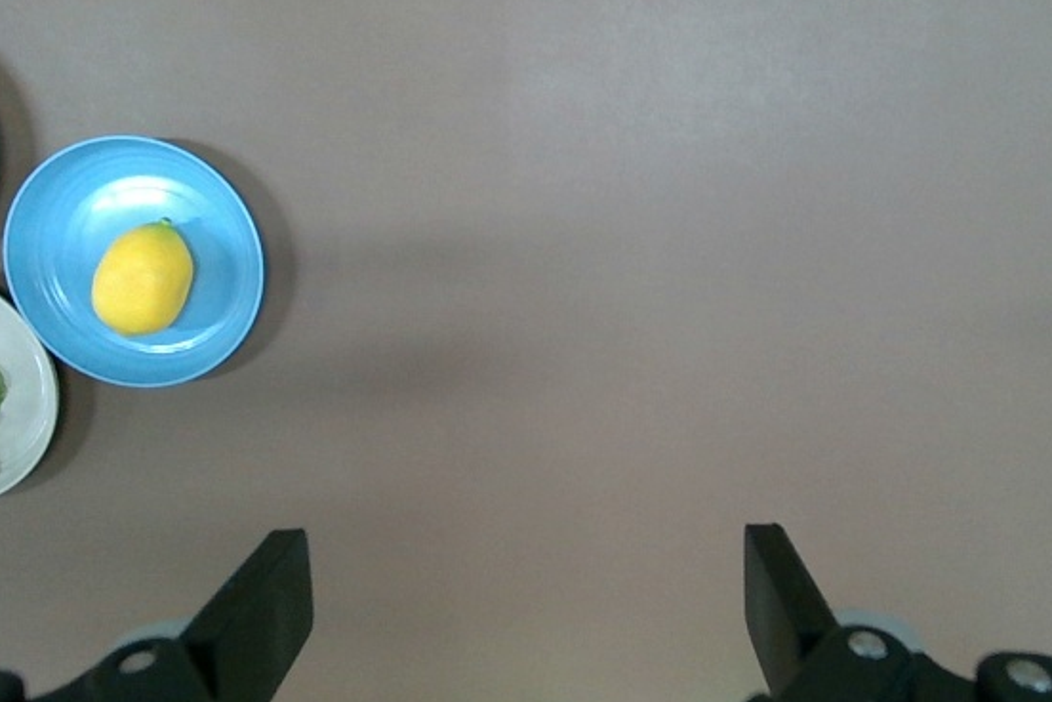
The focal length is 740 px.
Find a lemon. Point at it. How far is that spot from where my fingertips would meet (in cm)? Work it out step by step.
Where the fingertips would meet: pixel (529, 536), depth ≈ 16.4 cm
Lemon: pixel (143, 275), depth ≈ 53.6 cm
Forward = object depth - fingertip depth = 53.6 - 16.4 = 37.2 cm
Right of the fingertips ≈ -30.7 cm
Down from the fingertips ≈ -5.4 cm
Distance = √(forward² + right² + down²) = √(37.2² + (-30.7)² + (-5.4)²) = 48.5 cm
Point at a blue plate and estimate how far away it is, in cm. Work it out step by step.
Pixel: (101, 187)
Edge pixels: (6, 261), (263, 261)
Size in pixels = 263 - 6 = 257 px
Physical size ≈ 19.5 cm
Depth = focal length × physical size / size in pixels = 740 × 19.5 / 257 = 56.1 cm
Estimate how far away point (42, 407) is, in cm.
59.6
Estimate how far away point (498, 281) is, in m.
0.608
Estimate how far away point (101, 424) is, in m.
0.623
